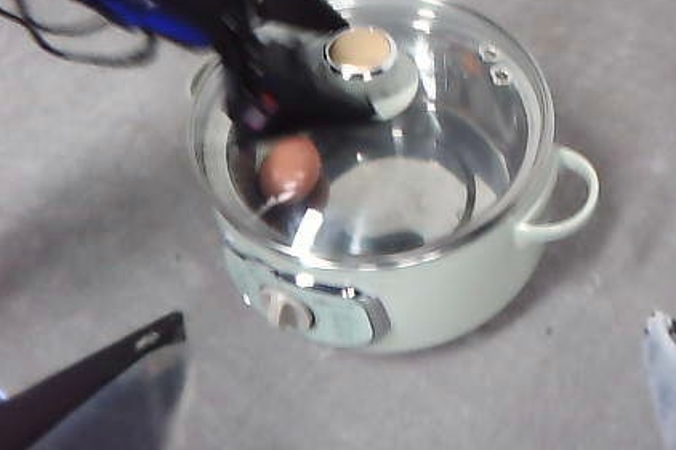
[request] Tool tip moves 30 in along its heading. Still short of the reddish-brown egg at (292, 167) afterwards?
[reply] No.
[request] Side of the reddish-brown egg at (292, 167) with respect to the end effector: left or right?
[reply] left
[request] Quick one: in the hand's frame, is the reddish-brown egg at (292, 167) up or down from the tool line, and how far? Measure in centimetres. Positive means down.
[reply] 10.5
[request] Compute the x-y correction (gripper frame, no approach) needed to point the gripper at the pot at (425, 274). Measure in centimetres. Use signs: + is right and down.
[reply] 0.4, 12.7
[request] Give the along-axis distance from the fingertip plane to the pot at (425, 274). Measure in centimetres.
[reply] 26.3
